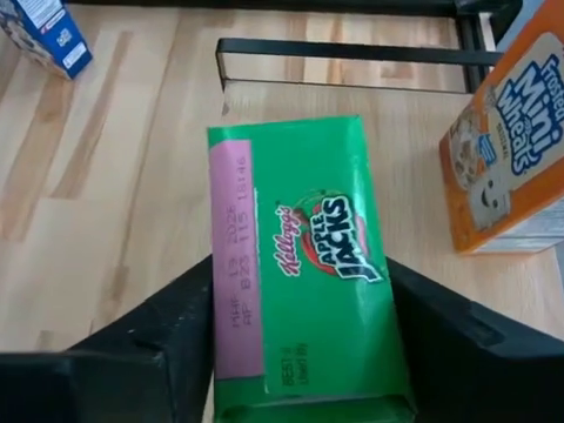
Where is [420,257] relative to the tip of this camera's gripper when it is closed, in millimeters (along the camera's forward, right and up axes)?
(101, 68, -7)

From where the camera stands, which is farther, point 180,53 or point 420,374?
point 180,53

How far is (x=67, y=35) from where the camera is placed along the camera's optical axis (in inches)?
16.06

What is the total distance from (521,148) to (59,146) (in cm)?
42.7

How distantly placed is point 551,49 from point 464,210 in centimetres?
8.5

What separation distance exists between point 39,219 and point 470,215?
38.4 cm

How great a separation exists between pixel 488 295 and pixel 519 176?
2.93 inches

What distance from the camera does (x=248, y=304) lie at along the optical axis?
0.08 meters

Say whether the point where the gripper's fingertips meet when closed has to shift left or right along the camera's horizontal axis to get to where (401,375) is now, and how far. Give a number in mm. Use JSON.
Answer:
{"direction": "right", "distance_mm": 17}

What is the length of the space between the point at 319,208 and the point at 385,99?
7.45 inches

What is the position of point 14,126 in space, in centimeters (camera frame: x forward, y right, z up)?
(41.9, -30.3, 9.7)

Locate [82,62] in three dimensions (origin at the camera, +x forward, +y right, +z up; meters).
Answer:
(0.444, -0.238, 0.177)

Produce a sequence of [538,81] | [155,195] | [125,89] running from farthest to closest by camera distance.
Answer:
1. [125,89]
2. [155,195]
3. [538,81]

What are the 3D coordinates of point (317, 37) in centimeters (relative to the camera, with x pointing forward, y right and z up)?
(47.2, 4.4, 21.6)

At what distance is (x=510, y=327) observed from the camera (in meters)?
0.07

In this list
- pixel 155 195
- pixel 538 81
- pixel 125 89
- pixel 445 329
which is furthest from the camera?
pixel 125 89

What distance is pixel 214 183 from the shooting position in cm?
9.3

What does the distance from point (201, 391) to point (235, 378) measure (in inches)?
0.41

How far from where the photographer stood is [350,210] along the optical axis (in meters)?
0.09

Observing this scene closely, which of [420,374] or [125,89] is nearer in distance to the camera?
[420,374]

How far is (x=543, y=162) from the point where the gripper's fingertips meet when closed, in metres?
0.10

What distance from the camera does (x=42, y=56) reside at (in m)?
0.42

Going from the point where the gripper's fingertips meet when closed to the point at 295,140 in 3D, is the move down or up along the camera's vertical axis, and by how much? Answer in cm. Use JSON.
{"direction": "up", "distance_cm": 3.6}

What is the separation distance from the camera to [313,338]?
7.8 cm

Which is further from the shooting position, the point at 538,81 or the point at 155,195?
the point at 155,195

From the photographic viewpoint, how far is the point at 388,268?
0.309ft

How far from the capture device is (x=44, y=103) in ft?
1.41
